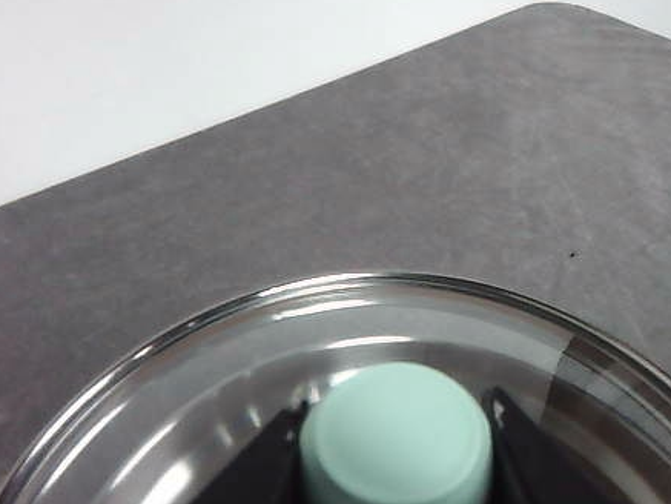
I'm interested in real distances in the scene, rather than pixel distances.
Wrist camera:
1. Next, the distance between point column 539, row 185 and point column 85, row 297.
Approx. 32.2 cm.
2. depth from camera for point column 197, row 132
Approx. 57.3 cm.
3. point column 539, row 185 further than 30 cm from cam
Yes.
4. Work out how far point column 416, row 400 is from point column 647, row 225.
Approx. 43.1 cm.
5. Which of point column 85, row 297 and point column 659, row 446 is the camera farther from?
Point column 85, row 297.
6. Could you estimate how far point column 416, row 400 is from the camera?
Approx. 10.2 cm.
7. Is point column 647, row 225 at a shallower depth than point column 581, row 85?
Yes.
